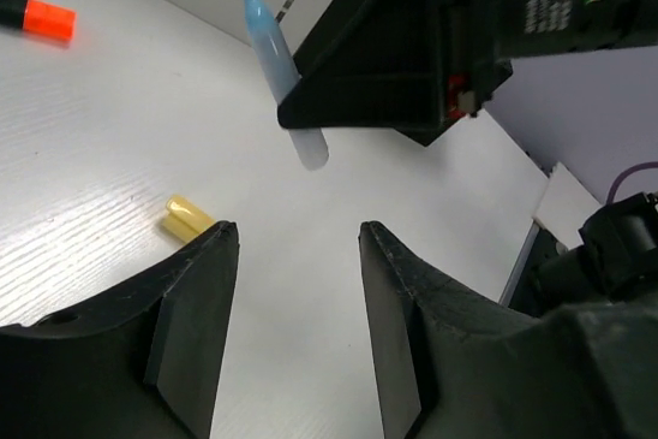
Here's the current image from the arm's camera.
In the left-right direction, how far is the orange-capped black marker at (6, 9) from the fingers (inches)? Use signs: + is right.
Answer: -8.2
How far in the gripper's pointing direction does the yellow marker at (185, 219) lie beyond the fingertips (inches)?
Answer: 3.6
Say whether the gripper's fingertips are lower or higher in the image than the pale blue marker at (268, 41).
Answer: lower
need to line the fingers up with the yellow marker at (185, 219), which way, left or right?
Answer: left
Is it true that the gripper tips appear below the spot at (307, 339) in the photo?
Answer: no
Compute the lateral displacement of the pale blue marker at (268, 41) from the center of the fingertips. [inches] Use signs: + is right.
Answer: -0.6
